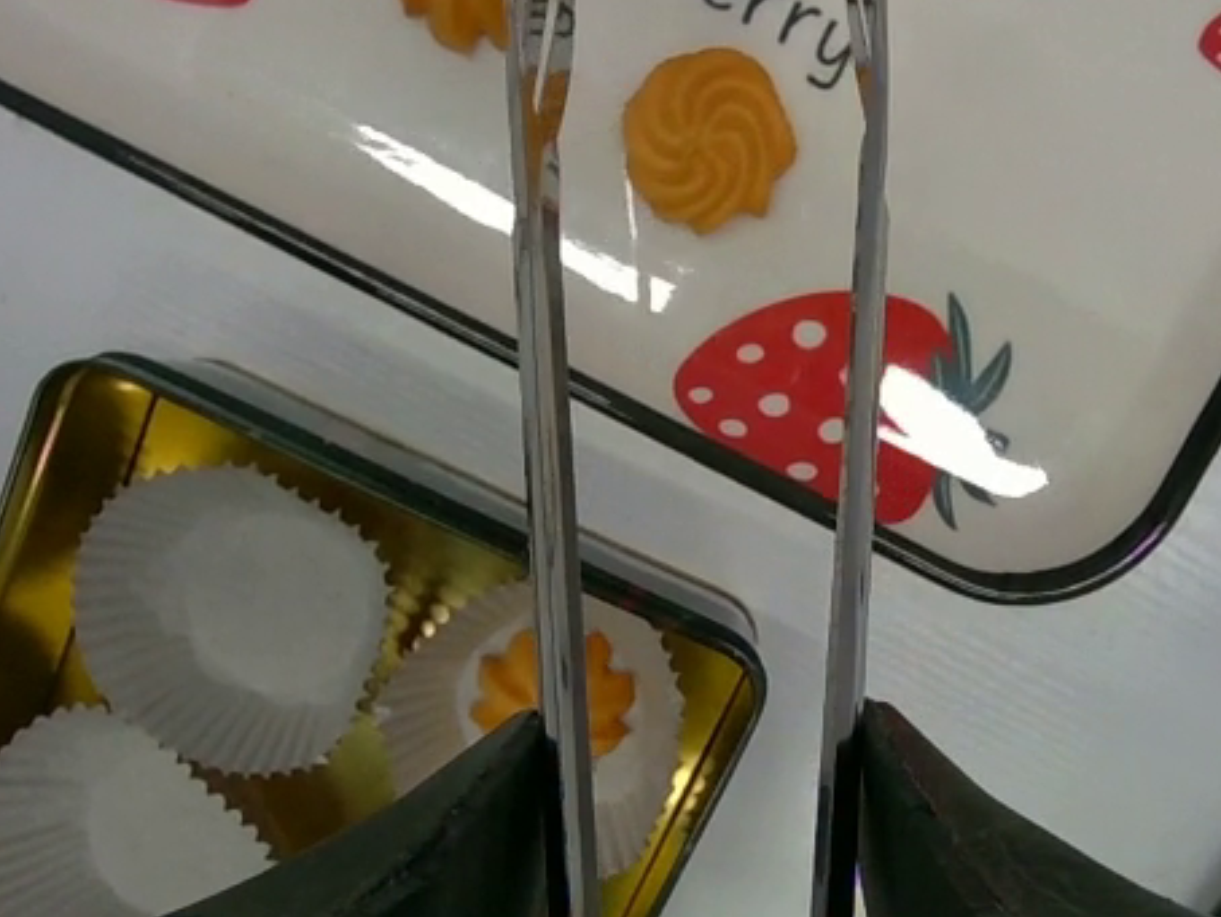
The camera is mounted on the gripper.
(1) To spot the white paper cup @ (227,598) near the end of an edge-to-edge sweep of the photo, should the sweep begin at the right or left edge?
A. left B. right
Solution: B.
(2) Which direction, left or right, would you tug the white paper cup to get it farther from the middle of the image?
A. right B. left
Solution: B.
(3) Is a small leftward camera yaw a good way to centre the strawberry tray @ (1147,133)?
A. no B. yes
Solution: A.
